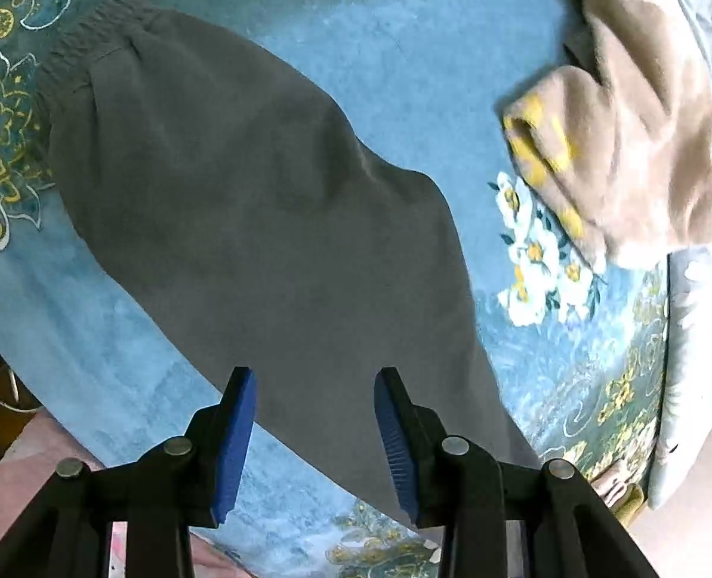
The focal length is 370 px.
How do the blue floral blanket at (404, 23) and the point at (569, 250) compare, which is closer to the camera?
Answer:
blue floral blanket at (404, 23)
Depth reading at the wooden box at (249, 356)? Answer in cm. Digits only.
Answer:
wooden box not visible
